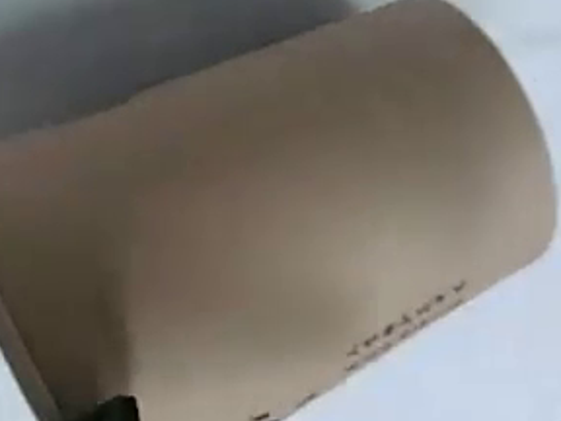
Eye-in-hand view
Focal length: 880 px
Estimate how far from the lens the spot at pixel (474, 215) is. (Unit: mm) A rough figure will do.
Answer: 149 mm
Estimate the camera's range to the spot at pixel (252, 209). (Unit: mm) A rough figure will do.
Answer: 136 mm
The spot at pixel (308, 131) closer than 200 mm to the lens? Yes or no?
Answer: yes
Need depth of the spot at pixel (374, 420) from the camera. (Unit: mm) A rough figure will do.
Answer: 246 mm
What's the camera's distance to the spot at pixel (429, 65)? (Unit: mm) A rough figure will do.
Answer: 151 mm
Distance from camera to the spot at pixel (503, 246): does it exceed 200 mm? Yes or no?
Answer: no
